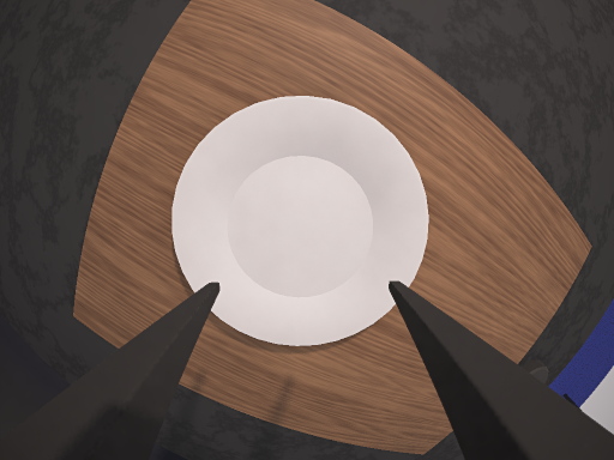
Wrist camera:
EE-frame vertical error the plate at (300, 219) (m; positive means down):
-0.006
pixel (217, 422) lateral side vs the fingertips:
left
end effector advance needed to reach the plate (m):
0.105
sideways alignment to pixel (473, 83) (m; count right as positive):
0.154
